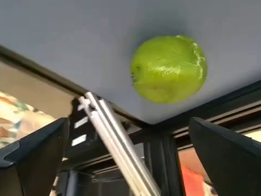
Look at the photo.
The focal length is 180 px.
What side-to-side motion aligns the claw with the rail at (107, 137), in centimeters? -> 2.2 centimeters to the left, approximately.
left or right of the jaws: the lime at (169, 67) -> I'm going with right.
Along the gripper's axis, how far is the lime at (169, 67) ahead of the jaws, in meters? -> Around 0.025 meters to go.
